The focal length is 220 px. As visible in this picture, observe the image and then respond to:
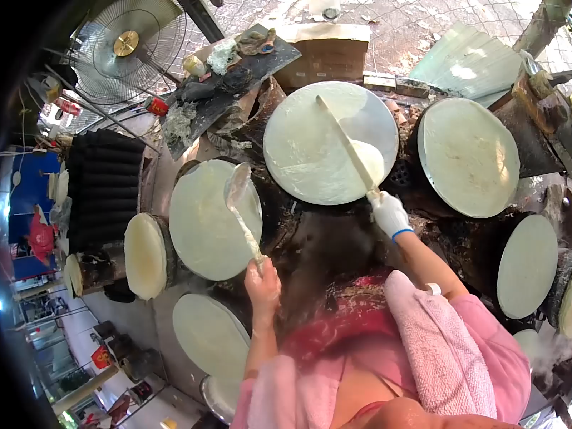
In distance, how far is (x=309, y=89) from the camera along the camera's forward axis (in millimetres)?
606

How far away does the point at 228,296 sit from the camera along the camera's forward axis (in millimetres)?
762

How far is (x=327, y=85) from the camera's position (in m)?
0.596

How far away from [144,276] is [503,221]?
1467 mm

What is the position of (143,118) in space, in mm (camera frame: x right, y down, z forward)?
(-1648, -1075, 1929)

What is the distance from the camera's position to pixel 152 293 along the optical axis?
80.2cm

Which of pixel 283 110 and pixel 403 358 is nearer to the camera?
pixel 403 358

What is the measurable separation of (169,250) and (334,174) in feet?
2.410

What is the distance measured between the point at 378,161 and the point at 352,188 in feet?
0.343

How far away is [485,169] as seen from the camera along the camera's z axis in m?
0.442

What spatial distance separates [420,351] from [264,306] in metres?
0.290

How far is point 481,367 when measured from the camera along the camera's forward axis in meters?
0.116

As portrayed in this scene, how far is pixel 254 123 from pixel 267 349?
74.6cm

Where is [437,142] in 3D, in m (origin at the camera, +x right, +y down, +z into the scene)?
(0.420, -0.218, 0.497)

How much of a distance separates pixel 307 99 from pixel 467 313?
66.2cm

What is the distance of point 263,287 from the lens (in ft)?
1.300

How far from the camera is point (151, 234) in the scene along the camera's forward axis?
0.782m

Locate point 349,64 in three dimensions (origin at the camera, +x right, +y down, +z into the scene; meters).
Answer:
(0.389, -1.061, 1.237)

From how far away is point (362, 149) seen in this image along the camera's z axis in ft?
1.758
